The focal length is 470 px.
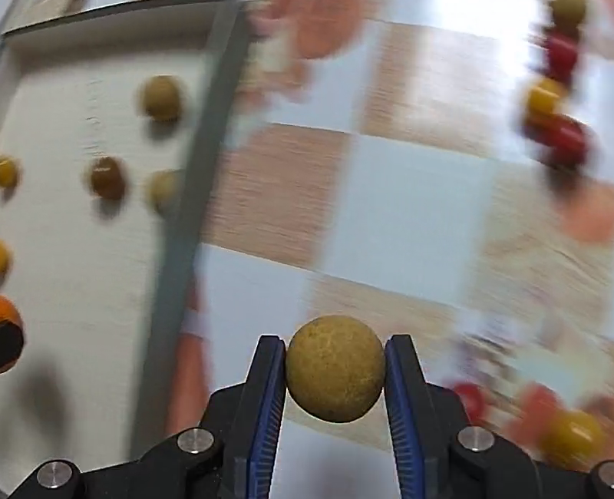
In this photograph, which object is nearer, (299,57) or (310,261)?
(310,261)

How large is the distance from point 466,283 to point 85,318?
0.194 metres

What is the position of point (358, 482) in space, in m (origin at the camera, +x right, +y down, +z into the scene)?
(0.021, 0.099, 0.183)

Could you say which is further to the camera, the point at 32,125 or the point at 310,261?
the point at 32,125

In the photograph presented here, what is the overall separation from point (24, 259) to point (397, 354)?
251 mm

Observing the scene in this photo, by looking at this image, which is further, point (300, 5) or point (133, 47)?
point (133, 47)

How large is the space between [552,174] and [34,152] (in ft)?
0.997

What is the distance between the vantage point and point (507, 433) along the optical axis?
6.62 inches

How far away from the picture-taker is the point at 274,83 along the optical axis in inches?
9.16

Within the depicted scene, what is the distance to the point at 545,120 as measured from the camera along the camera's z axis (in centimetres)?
17.7

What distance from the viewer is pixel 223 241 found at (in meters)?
0.223

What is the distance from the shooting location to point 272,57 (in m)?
0.237

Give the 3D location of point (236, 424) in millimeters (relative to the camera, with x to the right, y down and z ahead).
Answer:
(-13, 32, 81)

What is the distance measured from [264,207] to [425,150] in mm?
79

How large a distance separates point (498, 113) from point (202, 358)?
177 millimetres

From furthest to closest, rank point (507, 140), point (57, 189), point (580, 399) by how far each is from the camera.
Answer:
1. point (57, 189)
2. point (507, 140)
3. point (580, 399)

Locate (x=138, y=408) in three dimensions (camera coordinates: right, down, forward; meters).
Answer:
(-0.072, 0.068, 0.185)

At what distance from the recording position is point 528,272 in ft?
0.584

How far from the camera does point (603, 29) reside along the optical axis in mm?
183

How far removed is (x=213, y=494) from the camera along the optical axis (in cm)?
6.8

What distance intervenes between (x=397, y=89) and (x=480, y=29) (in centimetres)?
5.4

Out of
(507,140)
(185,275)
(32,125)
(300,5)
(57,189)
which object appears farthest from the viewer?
(32,125)

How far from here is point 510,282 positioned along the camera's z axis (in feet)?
0.590
